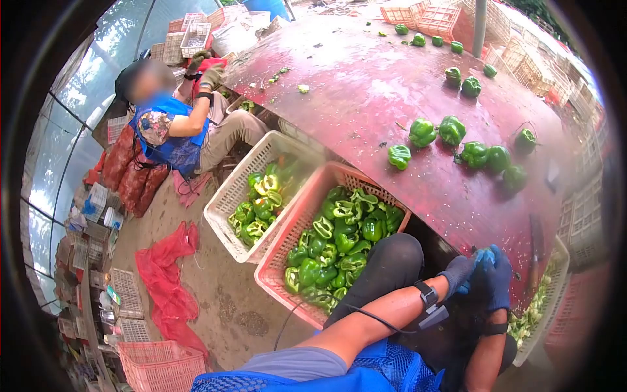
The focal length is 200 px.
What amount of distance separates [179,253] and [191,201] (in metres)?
0.404

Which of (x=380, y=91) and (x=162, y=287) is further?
(x=162, y=287)

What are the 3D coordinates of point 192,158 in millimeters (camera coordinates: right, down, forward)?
(-584, -204, 859)

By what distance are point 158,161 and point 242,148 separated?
63.6cm

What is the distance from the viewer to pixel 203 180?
4.390 feet

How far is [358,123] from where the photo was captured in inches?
25.83

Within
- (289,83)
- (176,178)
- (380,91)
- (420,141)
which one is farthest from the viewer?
(176,178)

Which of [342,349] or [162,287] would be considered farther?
[162,287]

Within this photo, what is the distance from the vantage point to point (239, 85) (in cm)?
106.9

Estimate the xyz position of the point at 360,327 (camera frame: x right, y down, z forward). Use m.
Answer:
(0.083, 0.211, 0.276)

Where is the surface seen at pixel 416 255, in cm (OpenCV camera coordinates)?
(20.7, 10.9, 34.2)

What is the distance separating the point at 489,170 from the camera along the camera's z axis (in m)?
0.445

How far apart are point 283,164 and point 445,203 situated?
691mm

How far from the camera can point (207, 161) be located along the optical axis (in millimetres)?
911

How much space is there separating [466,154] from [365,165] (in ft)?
1.106

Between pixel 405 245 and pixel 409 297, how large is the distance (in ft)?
0.346

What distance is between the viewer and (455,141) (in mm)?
489

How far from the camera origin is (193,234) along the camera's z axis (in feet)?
3.656

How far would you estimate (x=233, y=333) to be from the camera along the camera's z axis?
2.724ft

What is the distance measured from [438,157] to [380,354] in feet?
1.844

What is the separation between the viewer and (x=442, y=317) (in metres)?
0.280

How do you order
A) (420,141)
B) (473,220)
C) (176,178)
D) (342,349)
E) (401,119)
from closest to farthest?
1. (342,349)
2. (473,220)
3. (420,141)
4. (401,119)
5. (176,178)
